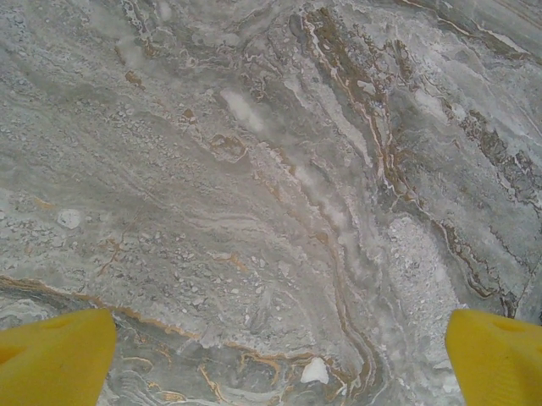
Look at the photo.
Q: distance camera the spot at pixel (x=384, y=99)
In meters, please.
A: 0.246 m
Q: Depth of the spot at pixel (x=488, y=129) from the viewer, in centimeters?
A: 28.8 cm
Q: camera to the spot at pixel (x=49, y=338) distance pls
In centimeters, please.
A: 7.2 cm
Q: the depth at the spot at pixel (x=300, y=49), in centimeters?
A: 22.1 cm
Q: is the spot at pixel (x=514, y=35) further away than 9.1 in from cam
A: yep
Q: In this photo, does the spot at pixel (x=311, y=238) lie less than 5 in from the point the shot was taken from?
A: nope
